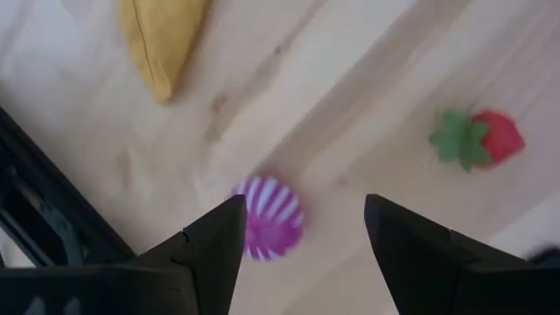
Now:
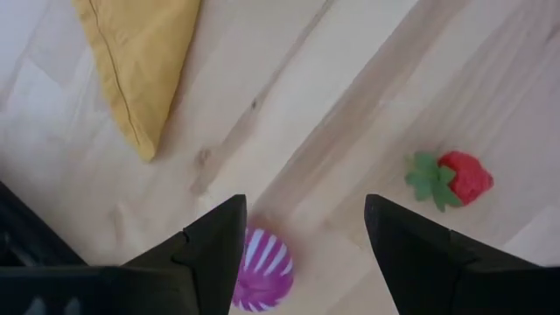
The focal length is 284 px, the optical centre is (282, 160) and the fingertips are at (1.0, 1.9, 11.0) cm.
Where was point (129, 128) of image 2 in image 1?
[145, 65]
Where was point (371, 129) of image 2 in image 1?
[397, 86]
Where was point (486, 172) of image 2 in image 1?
[522, 133]
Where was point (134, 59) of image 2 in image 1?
out of view
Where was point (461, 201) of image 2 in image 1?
[492, 160]
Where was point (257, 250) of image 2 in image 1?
[270, 198]
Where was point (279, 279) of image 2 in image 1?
[289, 230]
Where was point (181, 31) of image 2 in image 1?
out of view
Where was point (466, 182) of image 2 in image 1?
[499, 142]
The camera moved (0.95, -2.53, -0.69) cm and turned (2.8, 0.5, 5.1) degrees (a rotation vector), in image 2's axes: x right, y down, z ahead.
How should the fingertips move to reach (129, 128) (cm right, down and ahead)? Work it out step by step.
Match in image 1: (145, 65)
Lens distortion: small
With the camera's turn undone = (145, 65) rotated by (-2.8, -0.5, -5.1) degrees = (137, 92)
Disparity in y = 92 − 128 = -36 px
Pixels from centre = 92 − 160 = -68 px
Depth = (focal length × move down − pixels from centre × move ahead) ÷ disparity = (284 × (-2.53) − (-68) × (-0.69)) ÷ (-36) = (-718.52 − 46.92) ÷ (-36) = -765.44 ÷ (-36) = 21.3 cm
Right of the camera = (x − centre x) × depth ÷ focal length = (129 − 282) × 21.3 ÷ 284 = -11.5 cm
Down from the camera = (y − centre y) × depth ÷ focal length = (128 − 160) × 21.3 ÷ 284 = -2.4 cm
Offset = (right, down, depth) − fingertips = (-11.5, -2.4, 21.3) − (1.0, 1.9, 11.0) = (-12.5, -4.3, 10.3) cm
Between the fingers? no
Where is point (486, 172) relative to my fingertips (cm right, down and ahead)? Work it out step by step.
Match in image 1: (522, 133)
Lens distortion: small
With the camera's turn undone = (522, 133) rotated by (-2.8, -0.5, -5.1) degrees = (514, 126)
Disparity in y = 126 − 172 = -46 px
Pixels from centre = 126 − 160 = -34 px
Depth = (focal length × move down − pixels from centre × move ahead) ÷ disparity = (284 × (-2.53) − (-34) × (-0.69)) ÷ (-46) = (-718.52 − 23.46) ÷ (-46) = -741.98 ÷ (-46) = 16.1 cm
Right of the camera = (x − centre x) × depth ÷ focal length = (486 − 282) × 16.1 ÷ 284 = 11.6 cm
Down from the camera = (y − centre y) × depth ÷ focal length = (172 − 160) × 16.1 ÷ 284 = 0.7 cm
Offset = (right, down, depth) − fingertips = (11.6, 0.7, 16.1) − (1.0, 1.9, 11.0) = (10.6, -1.2, 5.1) cm
Between the fingers? no
